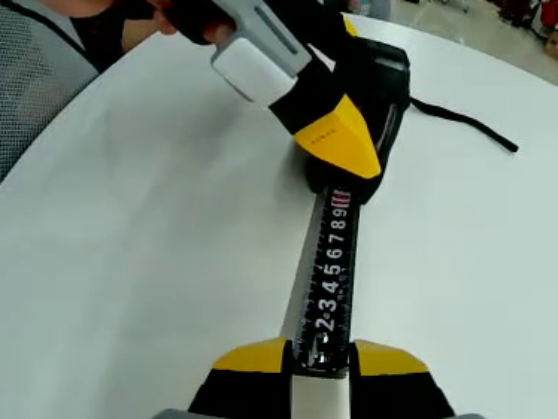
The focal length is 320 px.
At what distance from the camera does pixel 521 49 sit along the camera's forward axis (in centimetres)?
247.6

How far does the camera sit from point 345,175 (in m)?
0.180

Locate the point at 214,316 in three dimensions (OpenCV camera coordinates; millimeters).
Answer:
(-34, 54, 150)

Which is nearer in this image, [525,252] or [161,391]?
[161,391]

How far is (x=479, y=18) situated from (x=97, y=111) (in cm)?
450.9

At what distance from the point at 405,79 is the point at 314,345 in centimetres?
14.1

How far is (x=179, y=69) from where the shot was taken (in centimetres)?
28.8

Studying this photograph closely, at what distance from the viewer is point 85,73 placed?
10.98 inches

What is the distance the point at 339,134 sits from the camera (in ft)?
0.461

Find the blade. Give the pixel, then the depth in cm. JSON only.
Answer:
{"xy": [330, 257], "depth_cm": 15.2}

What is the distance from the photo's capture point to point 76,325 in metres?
0.140

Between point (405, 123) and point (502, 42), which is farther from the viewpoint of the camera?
point (502, 42)

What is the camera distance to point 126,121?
0.779 ft

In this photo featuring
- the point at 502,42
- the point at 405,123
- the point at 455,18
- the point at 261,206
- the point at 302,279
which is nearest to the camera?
the point at 302,279

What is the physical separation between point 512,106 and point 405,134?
0.628ft

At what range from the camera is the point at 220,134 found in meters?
0.228

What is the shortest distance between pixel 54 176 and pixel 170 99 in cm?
12.1

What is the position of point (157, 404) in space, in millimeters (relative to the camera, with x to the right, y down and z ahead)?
(-61, 92, 122)
